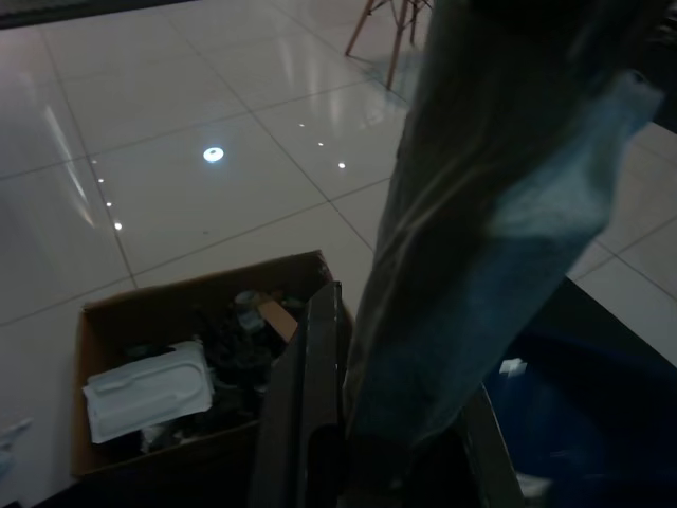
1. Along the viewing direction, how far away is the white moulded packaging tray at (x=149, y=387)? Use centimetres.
69.8 cm.
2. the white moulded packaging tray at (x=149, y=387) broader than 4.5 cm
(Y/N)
Y
